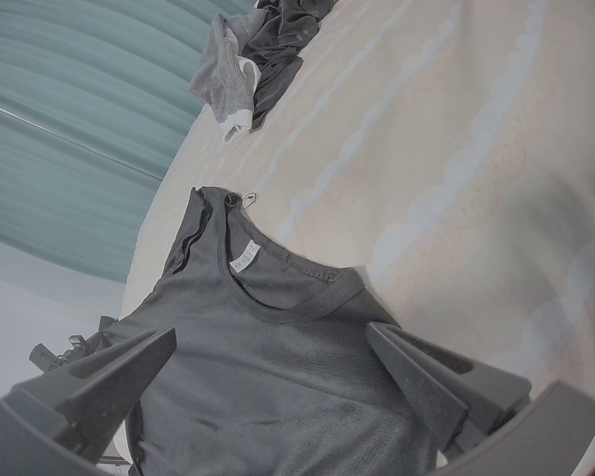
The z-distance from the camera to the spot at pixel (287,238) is 164 millimeters.
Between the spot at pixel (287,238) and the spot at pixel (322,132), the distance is 99 millimeters.
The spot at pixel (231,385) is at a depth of 143 millimeters.
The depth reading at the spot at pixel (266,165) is 223 millimeters.
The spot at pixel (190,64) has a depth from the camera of 977 millimeters.
